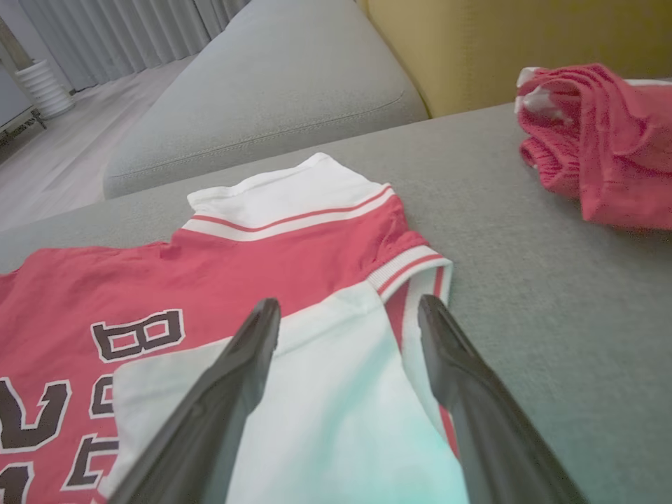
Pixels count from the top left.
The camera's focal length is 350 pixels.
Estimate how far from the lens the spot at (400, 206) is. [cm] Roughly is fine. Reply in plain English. Somewhere near 22 cm.
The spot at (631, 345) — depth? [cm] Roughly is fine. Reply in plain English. Roughly 14 cm from the viewpoint.
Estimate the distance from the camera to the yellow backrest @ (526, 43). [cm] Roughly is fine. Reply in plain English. The depth is 41 cm.
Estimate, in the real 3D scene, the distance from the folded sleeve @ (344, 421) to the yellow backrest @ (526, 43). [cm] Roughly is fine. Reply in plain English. They're about 47 cm apart.
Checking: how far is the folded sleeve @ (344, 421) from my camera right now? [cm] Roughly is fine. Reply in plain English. Looks like 13 cm.
